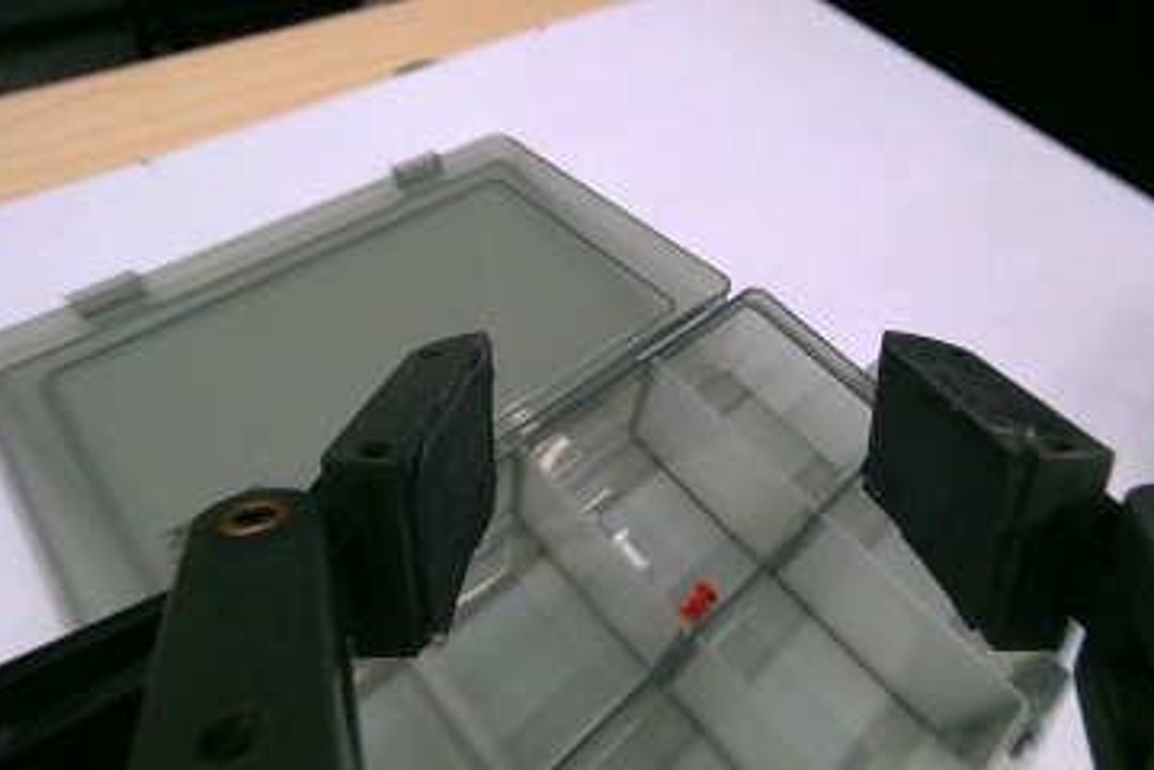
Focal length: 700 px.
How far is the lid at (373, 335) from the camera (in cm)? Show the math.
Real size ≈ 20.4 cm
Edge pixels: (19, 484), (640, 223)
Apparent size = √((640 − 19)² + (484 − 223)²) = 674 px
Distance from the camera = focal length × real size / apparent size = 700 × 20.4 / 674 = 21.2 cm
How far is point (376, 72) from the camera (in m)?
0.350
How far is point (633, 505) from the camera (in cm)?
21.7
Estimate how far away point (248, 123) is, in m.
0.308
